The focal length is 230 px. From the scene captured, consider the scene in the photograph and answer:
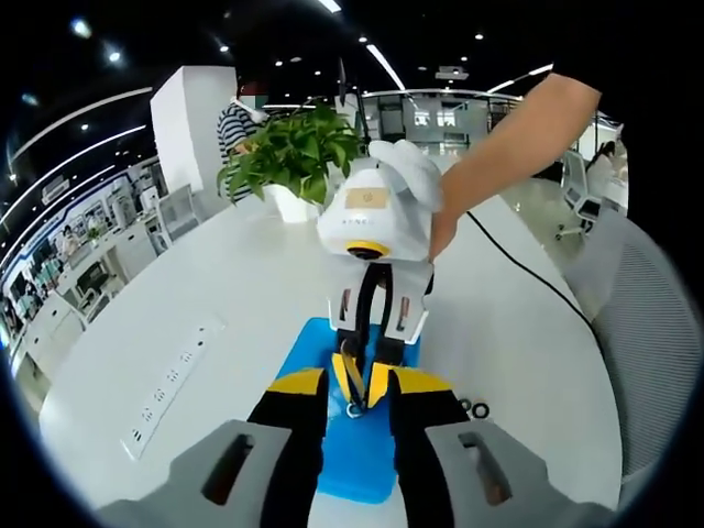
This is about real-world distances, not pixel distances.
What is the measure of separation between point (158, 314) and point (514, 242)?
0.786m

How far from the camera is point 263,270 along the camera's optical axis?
455 mm

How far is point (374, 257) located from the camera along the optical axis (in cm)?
14.8

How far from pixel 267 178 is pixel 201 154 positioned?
2656 mm

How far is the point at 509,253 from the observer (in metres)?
0.385

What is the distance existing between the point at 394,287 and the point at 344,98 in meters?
1.996

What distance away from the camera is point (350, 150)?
53.3cm

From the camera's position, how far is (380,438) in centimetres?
17.1

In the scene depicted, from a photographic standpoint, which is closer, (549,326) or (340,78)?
(549,326)

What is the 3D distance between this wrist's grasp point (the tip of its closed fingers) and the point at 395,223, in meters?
0.083

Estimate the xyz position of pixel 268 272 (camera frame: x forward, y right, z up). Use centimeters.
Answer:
(44.3, -17.5, -1.5)

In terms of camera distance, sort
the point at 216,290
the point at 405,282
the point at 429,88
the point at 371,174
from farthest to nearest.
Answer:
1. the point at 429,88
2. the point at 216,290
3. the point at 405,282
4. the point at 371,174

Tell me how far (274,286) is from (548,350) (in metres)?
0.441

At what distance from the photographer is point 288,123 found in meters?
0.518

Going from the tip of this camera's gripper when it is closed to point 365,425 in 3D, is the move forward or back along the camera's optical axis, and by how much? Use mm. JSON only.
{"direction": "forward", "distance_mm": 69}

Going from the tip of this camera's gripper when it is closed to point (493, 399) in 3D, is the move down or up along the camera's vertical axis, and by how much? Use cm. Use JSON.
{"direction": "down", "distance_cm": 8.1}

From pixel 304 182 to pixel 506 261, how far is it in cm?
48.1

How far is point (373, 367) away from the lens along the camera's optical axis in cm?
17.2

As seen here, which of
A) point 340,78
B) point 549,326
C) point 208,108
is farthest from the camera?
point 208,108

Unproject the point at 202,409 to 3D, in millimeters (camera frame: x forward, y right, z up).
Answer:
(197, -189, -179)

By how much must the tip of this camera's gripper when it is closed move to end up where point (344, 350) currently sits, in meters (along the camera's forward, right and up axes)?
(0.066, -0.013, -0.012)

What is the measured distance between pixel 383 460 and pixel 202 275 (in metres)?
0.528

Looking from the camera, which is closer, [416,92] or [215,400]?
[215,400]

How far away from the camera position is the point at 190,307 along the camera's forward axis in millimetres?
374

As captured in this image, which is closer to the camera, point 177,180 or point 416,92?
point 177,180

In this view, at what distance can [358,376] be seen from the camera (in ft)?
0.582

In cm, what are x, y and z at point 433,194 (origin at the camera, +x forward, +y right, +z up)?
(12.5, 4.5, 4.1)
